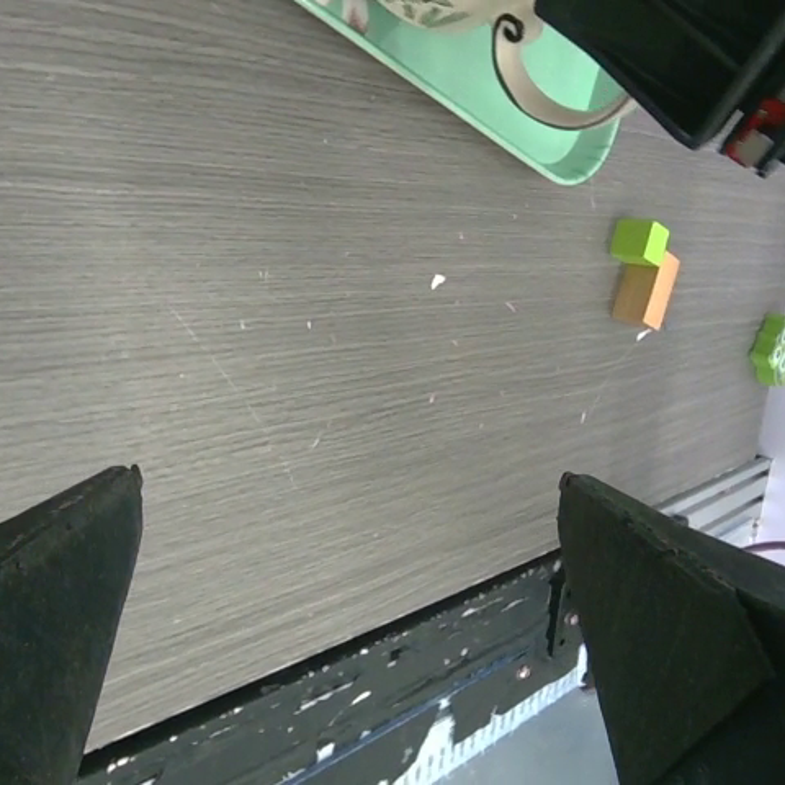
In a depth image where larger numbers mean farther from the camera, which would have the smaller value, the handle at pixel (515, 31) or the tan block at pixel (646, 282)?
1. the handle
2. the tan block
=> 1
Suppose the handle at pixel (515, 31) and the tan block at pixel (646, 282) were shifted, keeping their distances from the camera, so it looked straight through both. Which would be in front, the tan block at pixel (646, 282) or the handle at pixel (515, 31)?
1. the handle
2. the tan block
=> 1
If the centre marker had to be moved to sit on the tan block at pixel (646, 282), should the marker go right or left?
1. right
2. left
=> 1
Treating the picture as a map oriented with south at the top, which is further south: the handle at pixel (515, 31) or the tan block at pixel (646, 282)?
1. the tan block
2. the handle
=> 2
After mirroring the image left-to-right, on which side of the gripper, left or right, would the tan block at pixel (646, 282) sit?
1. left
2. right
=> 1
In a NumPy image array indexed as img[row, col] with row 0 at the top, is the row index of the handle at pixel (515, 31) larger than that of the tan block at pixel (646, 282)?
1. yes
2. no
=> 2
